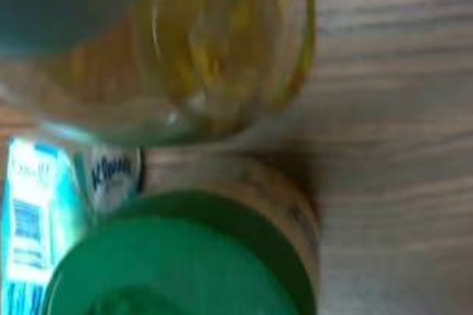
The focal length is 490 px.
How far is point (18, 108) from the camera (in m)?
0.201
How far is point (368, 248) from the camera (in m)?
0.181
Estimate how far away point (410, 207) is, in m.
0.174
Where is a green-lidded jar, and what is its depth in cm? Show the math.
Location: (180, 308)
Opposite edges: (47, 302), (316, 302)
Size in the image = 316 - 47 = 269 px
Actual size ~ 6.4 cm
Distance = focal length * actual size / size in the image = 490 * 6.4 / 269 = 11.7 cm
